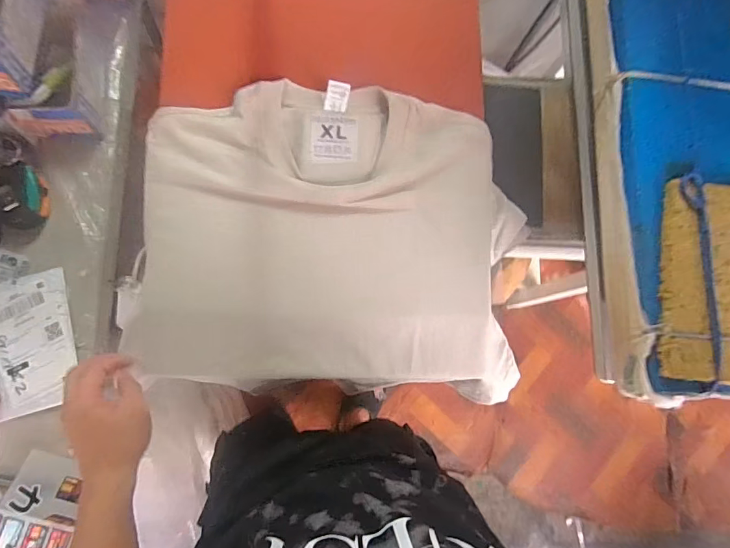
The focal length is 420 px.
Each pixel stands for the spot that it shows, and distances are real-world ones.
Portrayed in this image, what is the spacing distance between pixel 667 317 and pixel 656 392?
0.068 metres

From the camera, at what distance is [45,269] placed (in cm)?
56.9

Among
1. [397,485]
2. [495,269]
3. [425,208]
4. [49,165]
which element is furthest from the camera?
[495,269]

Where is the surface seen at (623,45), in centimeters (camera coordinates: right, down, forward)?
(26.0, -23.0, 46.7)

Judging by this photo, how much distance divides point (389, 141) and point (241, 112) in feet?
0.580

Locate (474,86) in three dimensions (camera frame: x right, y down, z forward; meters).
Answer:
(0.137, -0.239, 0.571)

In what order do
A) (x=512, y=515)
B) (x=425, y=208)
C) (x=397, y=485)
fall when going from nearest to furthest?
(x=397, y=485) < (x=425, y=208) < (x=512, y=515)

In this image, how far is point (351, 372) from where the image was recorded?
19.22 inches

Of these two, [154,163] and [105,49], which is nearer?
[154,163]

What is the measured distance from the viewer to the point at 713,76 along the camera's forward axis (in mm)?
454

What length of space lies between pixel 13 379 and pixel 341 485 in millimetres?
478

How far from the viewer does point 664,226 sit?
0.421m

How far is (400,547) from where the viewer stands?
294 mm

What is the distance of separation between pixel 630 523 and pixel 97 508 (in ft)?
5.546

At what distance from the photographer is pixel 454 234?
1.690ft

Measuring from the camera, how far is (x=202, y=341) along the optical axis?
0.474 m

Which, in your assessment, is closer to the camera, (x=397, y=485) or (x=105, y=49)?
(x=397, y=485)

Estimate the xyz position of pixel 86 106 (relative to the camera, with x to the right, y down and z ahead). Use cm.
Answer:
(-39.2, -23.4, 58.2)

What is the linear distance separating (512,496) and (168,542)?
110.7 centimetres

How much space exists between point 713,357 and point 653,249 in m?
0.106

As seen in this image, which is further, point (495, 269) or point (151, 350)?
point (495, 269)

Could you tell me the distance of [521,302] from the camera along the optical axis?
134.1 cm

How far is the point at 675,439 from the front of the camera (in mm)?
1527
